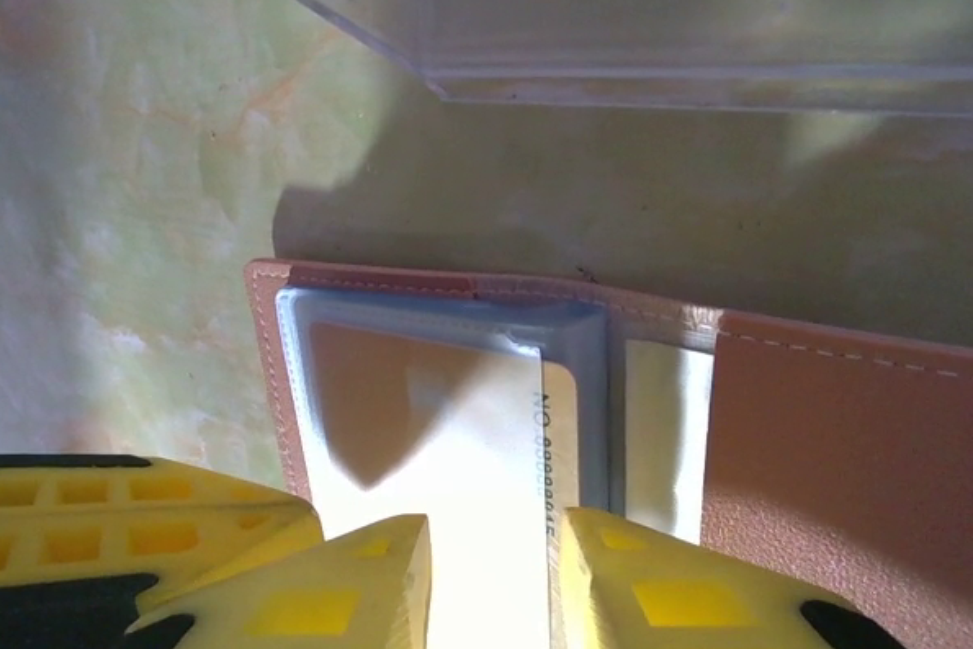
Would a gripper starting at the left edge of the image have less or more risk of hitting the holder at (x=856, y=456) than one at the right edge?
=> less
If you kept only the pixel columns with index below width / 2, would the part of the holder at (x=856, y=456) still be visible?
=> no
